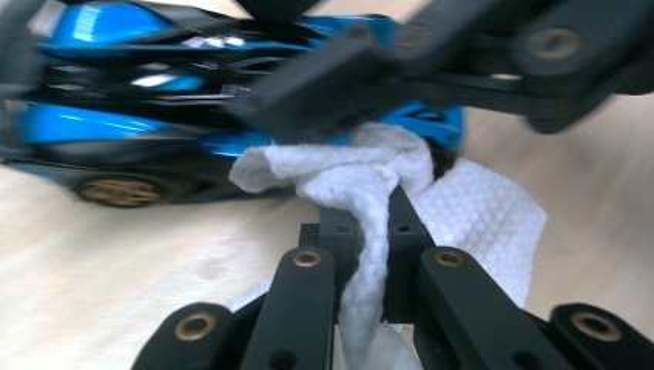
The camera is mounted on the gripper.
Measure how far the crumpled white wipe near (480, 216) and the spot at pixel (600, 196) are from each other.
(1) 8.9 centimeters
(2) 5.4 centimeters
1
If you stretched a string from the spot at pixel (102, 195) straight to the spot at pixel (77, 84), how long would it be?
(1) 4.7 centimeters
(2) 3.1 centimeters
2
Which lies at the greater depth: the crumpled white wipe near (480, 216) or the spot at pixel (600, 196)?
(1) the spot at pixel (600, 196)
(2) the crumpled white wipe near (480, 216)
1
